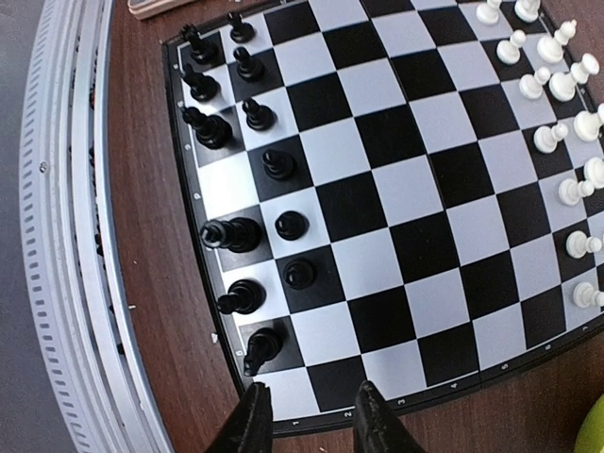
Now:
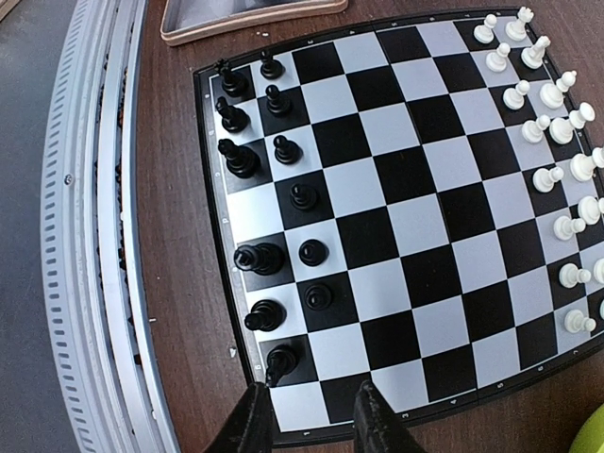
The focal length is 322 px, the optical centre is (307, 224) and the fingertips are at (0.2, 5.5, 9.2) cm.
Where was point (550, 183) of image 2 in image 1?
[553, 142]
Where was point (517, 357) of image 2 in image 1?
[523, 335]
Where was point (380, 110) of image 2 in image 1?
[361, 67]
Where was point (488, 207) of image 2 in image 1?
[485, 169]
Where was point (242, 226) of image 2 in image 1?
[214, 200]
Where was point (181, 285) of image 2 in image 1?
[158, 268]
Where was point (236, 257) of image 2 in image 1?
[201, 233]
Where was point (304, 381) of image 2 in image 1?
[289, 367]
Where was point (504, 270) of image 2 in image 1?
[506, 239]
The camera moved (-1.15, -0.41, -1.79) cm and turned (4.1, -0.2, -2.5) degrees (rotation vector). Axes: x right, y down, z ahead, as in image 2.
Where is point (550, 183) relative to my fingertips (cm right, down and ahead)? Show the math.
Same point in image 1: (553, 142)
Lens distortion: too large to triangulate
Depth ≈ 16.3 cm
Right of the camera ≈ 15.6 cm
Down from the camera ≈ -2.6 cm
Offset = (right, down, depth) - fingertips = (15.6, -2.6, 16.3) - (0.2, 5.5, 9.2) = (15.4, -8.1, 7.1) cm
Between the fingers? no
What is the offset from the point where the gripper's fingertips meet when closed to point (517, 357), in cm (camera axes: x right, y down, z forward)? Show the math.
Same point in image 1: (523, 335)
Lens distortion: too large to triangulate
Depth ≈ 16.2 cm
Right of the camera ≈ 13.4 cm
Down from the camera ≈ 8.5 cm
Offset = (right, down, depth) - fingertips = (13.4, 8.5, 16.2) - (0.2, 5.5, 9.2) = (13.2, 3.0, 7.0) cm
Between the fingers? no
